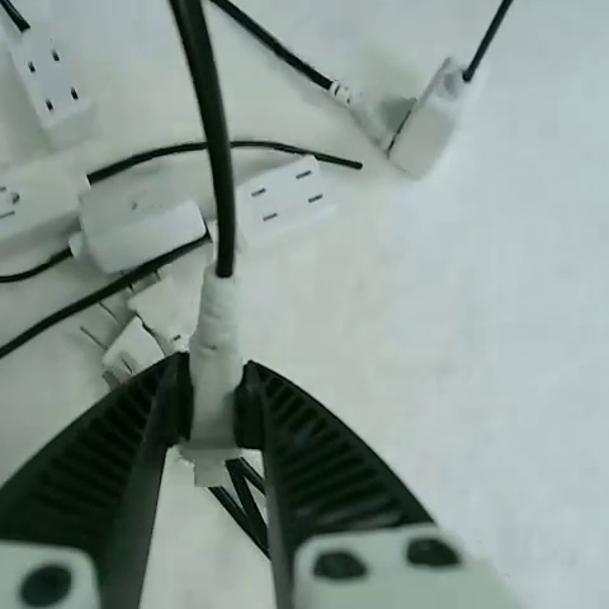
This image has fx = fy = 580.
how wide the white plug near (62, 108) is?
Approximately 22 millimeters
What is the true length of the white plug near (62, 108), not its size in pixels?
Approximately 57 millimeters
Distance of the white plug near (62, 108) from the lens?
Approximately 268 millimeters
